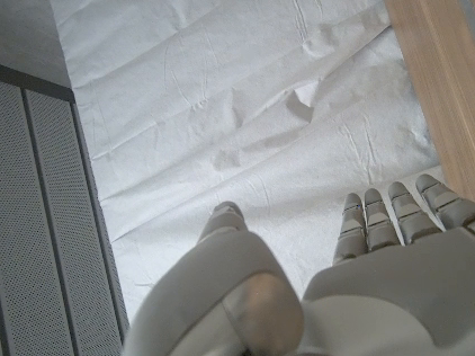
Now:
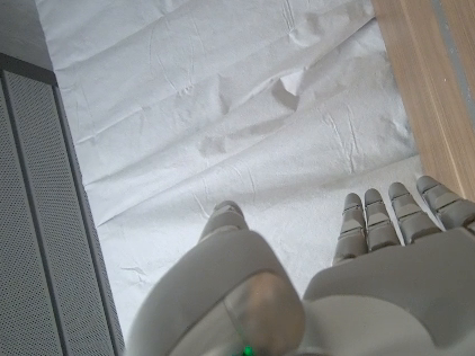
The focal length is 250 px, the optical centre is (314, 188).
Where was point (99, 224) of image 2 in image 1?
[114, 240]
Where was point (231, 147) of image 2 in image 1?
[245, 160]
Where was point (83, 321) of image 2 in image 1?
[97, 335]
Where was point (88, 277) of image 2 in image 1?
[102, 290]
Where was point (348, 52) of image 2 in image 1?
[363, 61]
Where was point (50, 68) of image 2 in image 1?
[68, 86]
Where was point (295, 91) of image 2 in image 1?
[309, 103]
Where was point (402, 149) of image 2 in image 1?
[422, 159]
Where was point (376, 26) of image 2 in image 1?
[392, 34]
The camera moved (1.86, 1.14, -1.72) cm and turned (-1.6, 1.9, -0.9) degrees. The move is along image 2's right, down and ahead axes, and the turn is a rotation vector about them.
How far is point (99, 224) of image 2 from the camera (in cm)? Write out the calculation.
Match in image 1: (114, 240)
Lens distortion: small
With the camera's turn undone = (114, 240) rotated by (1.6, -1.9, 0.9) degrees = (100, 231)
Parallax in y = 231 − 224 = 7 px, too small to triangulate
Estimated depth ≈ 67.1 cm
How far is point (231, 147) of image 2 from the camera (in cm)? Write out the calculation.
Match in image 1: (245, 160)
Lens distortion: small
With the camera's turn undone = (245, 160) rotated by (1.6, -1.9, 0.9) degrees = (236, 151)
Parallax in x = 236 − 231 = 5 px, too small to triangulate
Estimated depth ≈ 58.9 cm
